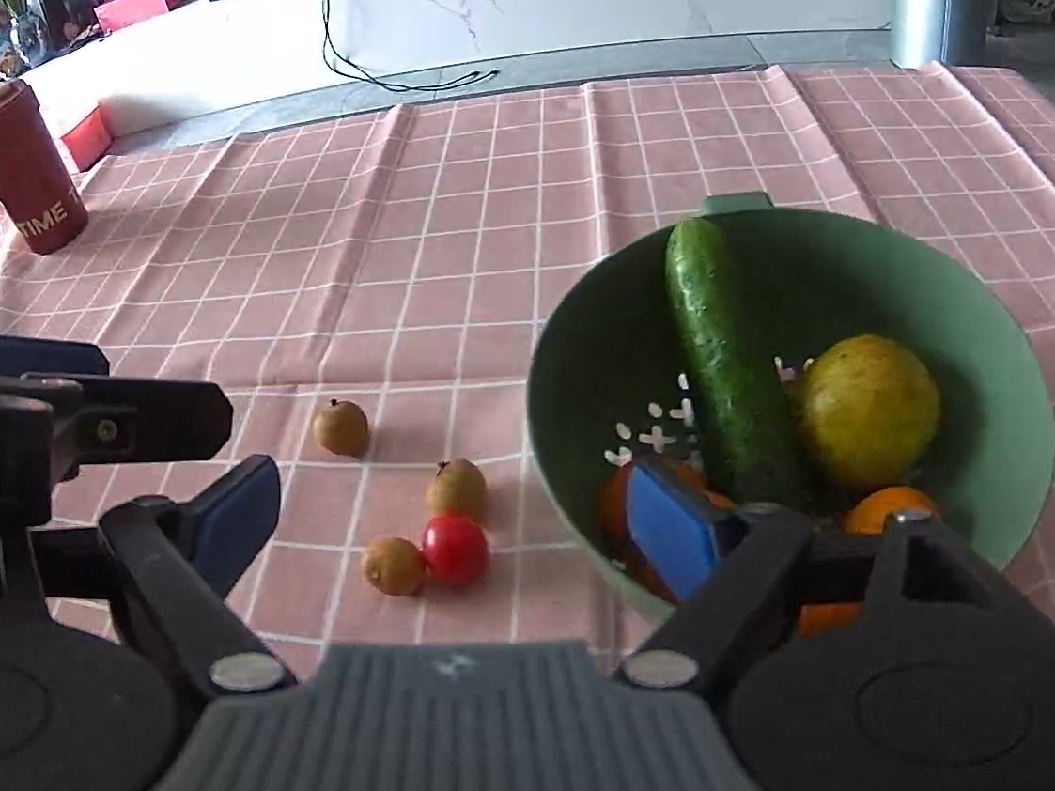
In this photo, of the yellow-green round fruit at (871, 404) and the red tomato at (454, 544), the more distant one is the red tomato.
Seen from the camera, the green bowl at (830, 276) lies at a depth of 11.0 inches.
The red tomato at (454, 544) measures 1.0 inches across.
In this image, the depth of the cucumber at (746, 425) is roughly 9.4 inches.
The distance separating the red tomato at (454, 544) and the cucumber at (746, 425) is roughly 4.7 inches.
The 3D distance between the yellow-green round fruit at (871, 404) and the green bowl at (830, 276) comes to 2.9 inches.
